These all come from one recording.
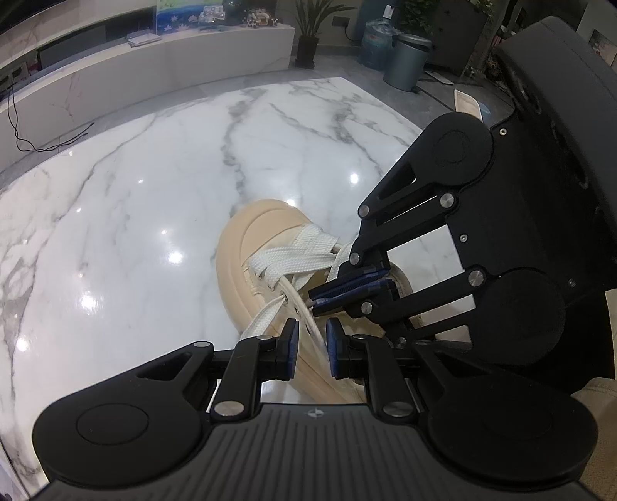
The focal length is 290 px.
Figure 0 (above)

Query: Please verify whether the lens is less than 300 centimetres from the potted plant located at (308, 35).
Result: Yes
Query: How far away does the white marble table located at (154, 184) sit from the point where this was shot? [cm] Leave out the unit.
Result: 31.5
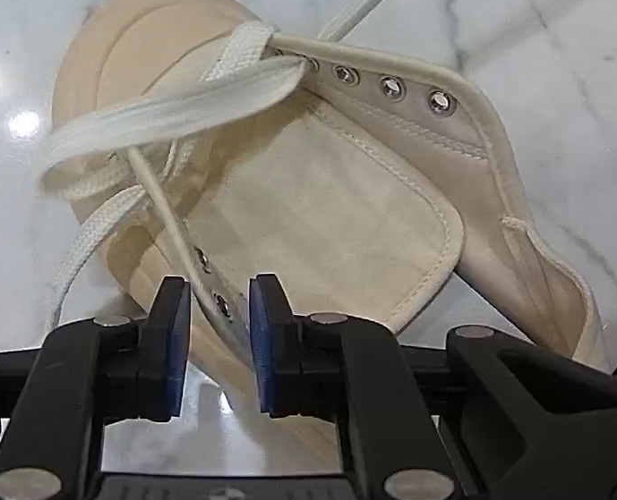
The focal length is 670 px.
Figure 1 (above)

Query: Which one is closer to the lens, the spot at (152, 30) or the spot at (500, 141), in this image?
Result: spot at (500, 141)
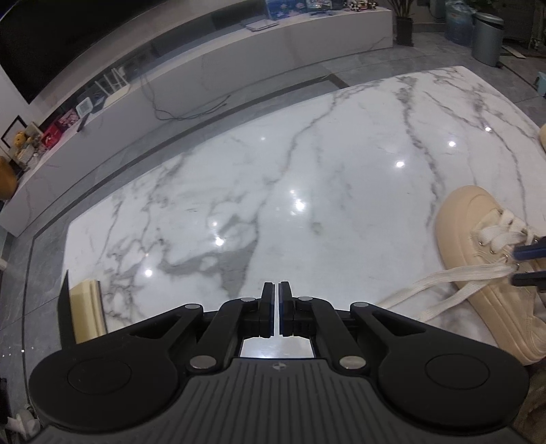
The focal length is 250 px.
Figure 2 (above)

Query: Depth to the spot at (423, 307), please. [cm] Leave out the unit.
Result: 24.9
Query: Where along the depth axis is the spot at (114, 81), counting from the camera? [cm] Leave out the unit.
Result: 111.7
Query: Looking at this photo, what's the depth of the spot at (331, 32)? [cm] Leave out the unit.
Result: 116.1
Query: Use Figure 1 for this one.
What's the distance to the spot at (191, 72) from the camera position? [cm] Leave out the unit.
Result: 21.5
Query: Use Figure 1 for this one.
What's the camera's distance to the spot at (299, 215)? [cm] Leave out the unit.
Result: 21.7
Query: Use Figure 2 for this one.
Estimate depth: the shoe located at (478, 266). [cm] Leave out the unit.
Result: 20.8
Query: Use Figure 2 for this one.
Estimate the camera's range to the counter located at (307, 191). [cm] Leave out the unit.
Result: 36.2
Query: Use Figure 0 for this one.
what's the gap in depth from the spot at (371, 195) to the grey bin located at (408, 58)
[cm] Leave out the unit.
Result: 135.2
